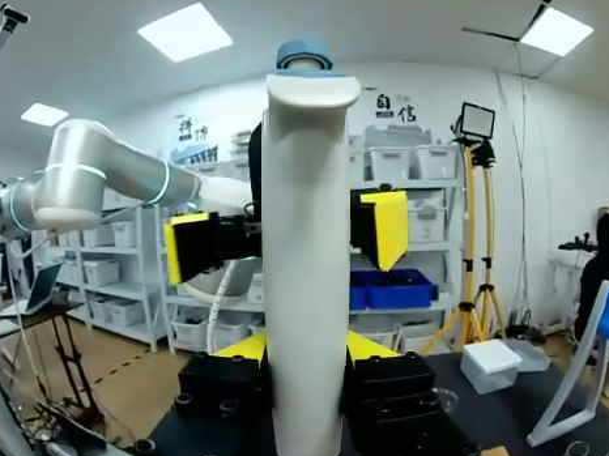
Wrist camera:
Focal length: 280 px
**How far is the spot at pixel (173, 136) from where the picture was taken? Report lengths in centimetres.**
263 cm

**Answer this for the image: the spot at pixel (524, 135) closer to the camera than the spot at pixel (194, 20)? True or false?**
false

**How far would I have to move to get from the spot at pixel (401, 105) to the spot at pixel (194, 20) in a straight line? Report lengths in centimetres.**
187 cm

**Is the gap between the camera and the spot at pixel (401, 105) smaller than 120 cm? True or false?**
false

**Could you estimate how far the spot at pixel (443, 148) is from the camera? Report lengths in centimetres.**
163 cm

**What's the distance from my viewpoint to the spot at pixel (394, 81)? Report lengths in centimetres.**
220 cm

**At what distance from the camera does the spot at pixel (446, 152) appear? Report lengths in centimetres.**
163 cm

